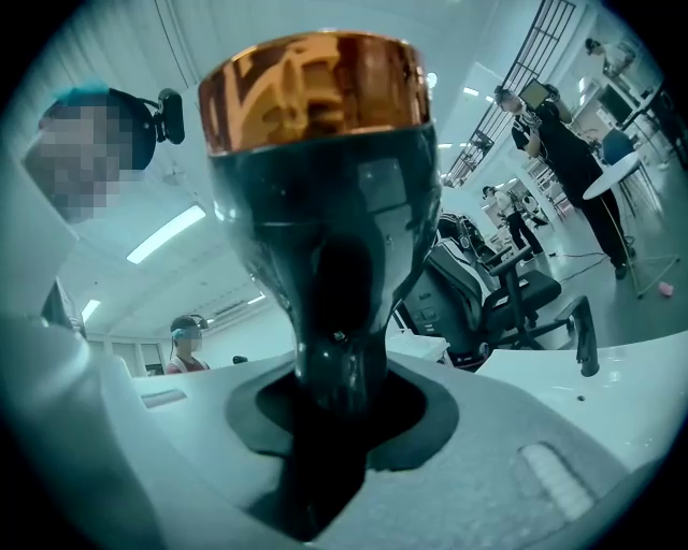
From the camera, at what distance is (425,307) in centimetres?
126.2

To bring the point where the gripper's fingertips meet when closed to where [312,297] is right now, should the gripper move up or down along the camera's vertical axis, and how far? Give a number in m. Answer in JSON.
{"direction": "up", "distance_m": 0.042}

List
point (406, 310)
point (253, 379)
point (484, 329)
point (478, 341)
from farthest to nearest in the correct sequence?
point (406, 310)
point (478, 341)
point (484, 329)
point (253, 379)

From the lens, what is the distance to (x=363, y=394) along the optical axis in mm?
65

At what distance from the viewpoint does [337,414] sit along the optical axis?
65 millimetres

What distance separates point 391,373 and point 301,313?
53 millimetres

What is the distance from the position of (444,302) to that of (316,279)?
1.334 meters

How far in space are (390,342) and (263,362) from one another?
1463mm

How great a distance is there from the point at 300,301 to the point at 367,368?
0.138 ft

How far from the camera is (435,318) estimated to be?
118.3 centimetres

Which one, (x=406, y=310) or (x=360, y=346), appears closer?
(x=360, y=346)

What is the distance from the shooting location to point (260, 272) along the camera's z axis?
6.4cm

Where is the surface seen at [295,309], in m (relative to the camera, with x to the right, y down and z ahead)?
(-0.020, 0.017, 0.066)

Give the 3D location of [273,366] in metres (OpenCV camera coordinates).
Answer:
(-0.035, 0.049, 0.070)

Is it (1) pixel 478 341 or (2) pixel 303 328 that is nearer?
(2) pixel 303 328

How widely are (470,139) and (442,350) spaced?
20.835 feet

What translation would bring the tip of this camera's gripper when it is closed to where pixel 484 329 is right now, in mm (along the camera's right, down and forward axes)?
(793, 287, 608)

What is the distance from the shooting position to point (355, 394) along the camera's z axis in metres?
0.064

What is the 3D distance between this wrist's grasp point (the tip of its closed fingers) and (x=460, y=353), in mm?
1441

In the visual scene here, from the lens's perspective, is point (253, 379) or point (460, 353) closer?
point (253, 379)

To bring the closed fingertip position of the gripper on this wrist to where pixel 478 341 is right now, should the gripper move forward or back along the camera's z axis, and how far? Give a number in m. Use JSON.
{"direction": "forward", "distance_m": 0.874}

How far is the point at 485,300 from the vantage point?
0.965m

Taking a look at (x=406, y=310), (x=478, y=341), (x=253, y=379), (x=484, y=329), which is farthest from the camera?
(x=406, y=310)

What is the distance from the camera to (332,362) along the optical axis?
65mm

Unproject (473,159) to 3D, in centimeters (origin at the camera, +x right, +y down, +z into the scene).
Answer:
(416.8, -351.3, 381.3)

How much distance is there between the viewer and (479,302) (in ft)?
2.398

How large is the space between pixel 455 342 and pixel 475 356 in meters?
0.198
